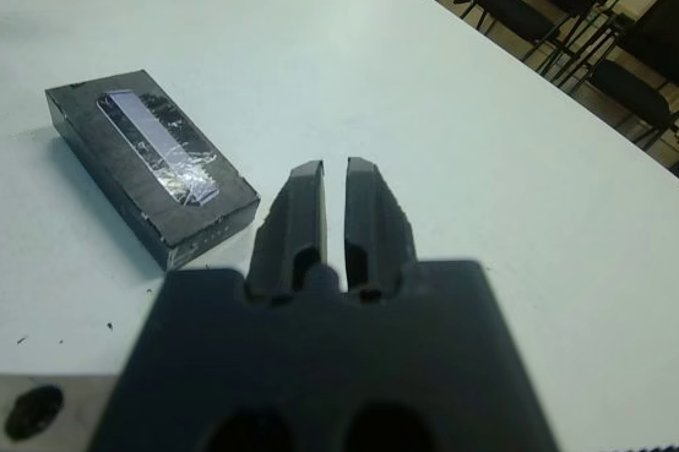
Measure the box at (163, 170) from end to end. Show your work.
Real size ≈ 11.5 cm
Edge pixels: (93, 80), (219, 243)
Apparent size = √((219 − 93)² + (243 − 80)²) = 206 px
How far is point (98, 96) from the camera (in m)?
0.20
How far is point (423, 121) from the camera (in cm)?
35.9
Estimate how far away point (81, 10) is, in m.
0.28
